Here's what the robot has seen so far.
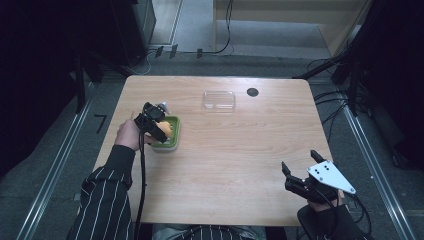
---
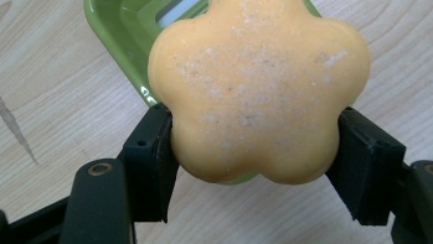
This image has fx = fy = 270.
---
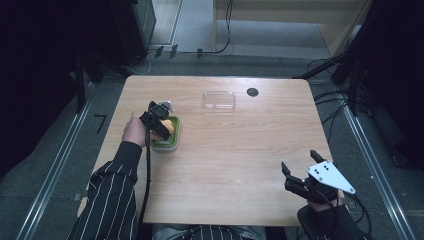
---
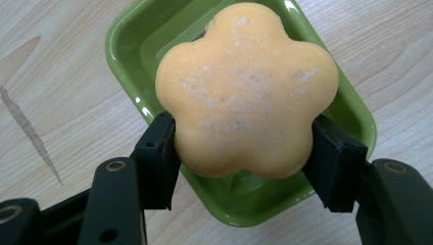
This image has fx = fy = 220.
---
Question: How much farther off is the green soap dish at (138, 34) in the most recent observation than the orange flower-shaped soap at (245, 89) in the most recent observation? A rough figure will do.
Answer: 4 cm

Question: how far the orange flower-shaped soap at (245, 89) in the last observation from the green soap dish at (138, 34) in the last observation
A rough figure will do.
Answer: 7 cm

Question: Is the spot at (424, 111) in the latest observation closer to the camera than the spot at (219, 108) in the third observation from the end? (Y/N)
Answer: N

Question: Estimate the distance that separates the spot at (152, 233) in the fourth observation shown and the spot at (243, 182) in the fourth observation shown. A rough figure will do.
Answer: 8 cm

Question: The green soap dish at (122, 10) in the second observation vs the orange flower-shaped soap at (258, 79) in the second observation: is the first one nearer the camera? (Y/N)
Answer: N

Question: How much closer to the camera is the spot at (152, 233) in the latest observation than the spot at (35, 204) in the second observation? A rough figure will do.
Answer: 3 cm

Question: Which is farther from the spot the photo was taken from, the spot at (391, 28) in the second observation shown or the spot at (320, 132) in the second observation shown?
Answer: the spot at (391, 28) in the second observation shown

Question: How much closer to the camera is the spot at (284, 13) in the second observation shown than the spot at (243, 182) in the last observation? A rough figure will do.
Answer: 7 cm

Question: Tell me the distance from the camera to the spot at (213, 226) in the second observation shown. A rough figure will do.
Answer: 18 cm

